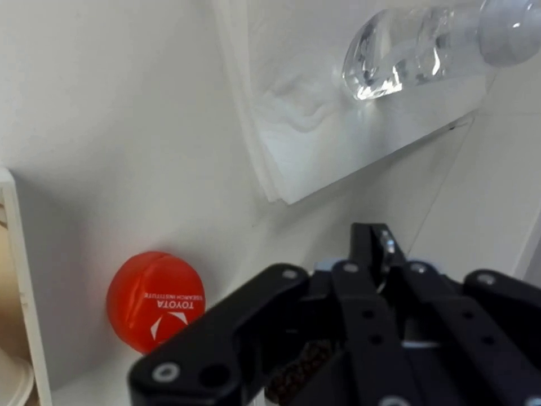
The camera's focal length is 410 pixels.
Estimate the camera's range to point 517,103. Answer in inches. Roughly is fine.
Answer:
About 17 in
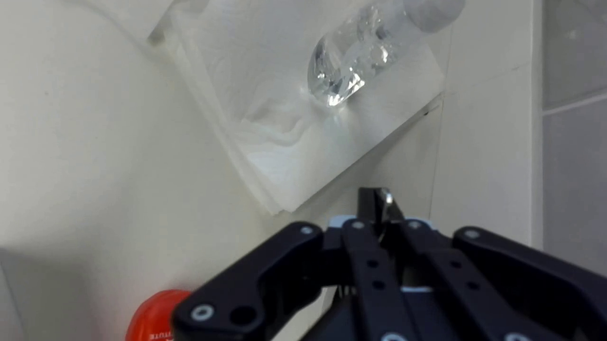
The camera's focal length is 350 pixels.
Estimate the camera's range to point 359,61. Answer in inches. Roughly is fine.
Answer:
About 11 in
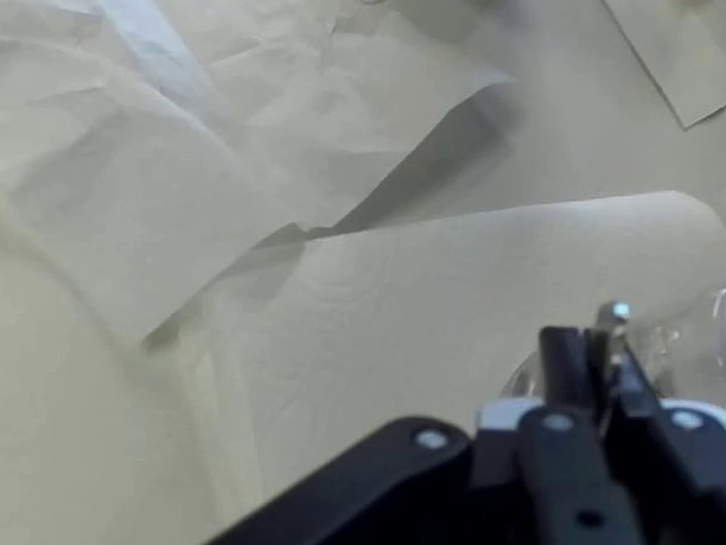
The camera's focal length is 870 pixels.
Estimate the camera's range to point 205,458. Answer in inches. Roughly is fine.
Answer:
About 11 in
